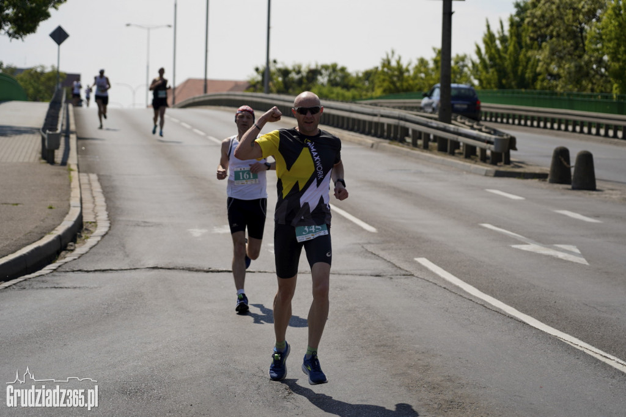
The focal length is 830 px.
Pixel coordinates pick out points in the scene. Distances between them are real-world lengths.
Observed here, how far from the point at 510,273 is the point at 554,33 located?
5124cm

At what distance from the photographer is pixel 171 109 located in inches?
1891

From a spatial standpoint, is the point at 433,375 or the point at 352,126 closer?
the point at 433,375

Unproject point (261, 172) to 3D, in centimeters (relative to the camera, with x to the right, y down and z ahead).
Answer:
(-49, -35, 801)

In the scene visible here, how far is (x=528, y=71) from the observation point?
76.4 meters

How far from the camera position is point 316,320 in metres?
5.77

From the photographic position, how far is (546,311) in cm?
795

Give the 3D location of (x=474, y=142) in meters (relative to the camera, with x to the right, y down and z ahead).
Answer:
(4.20, -1.73, 21.62)

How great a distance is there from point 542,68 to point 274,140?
59161 millimetres

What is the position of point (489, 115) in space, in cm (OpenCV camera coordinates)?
(1003, -530, 4709)

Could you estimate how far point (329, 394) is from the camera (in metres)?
5.46

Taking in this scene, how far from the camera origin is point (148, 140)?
26.1 metres

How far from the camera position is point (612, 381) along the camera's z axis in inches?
231

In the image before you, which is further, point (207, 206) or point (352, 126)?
point (352, 126)

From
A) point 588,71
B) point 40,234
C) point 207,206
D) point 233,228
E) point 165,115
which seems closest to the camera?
point 233,228

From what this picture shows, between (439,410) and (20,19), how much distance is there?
106ft

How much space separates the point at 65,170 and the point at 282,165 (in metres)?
12.6

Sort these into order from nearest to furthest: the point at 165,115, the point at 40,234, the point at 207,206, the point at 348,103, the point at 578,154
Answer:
the point at 40,234 → the point at 207,206 → the point at 578,154 → the point at 348,103 → the point at 165,115

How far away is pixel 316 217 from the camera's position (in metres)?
5.76

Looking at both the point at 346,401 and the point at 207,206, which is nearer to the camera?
the point at 346,401

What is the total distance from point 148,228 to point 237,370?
6.84m

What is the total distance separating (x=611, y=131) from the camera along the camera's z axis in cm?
3950

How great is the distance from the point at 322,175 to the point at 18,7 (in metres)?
30.7
